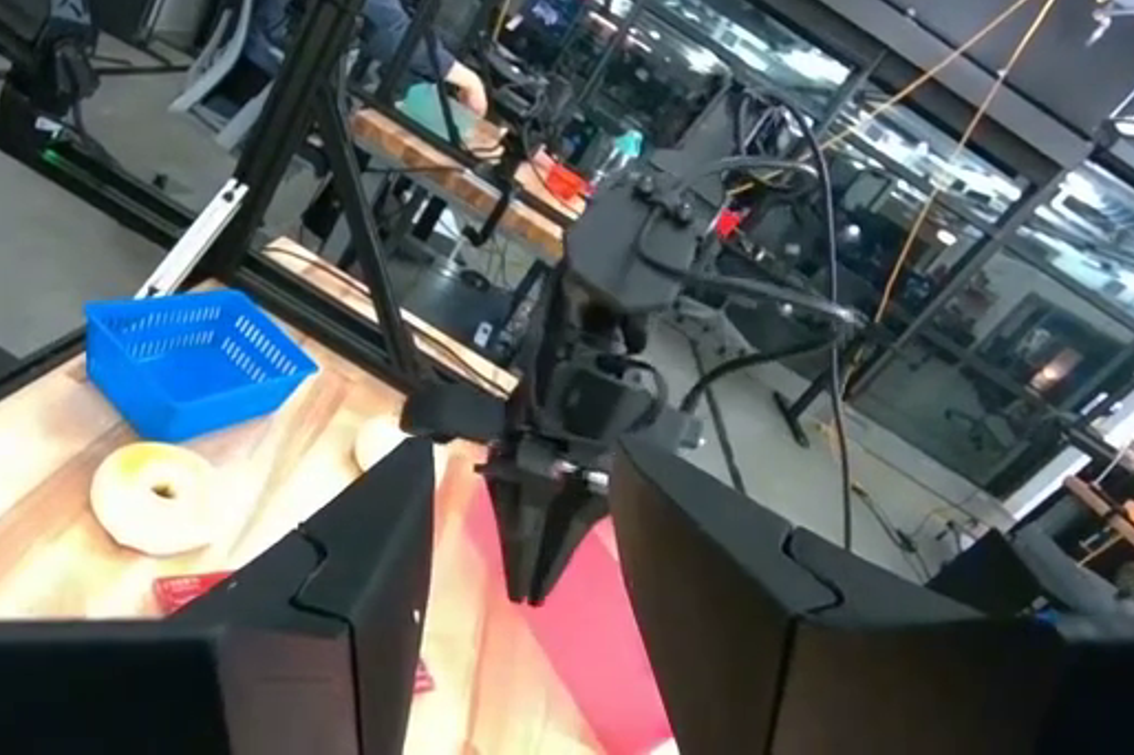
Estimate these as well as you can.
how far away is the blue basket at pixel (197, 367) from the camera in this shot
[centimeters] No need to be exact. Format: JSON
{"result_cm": 61}
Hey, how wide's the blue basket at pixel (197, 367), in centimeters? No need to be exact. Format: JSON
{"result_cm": 17}
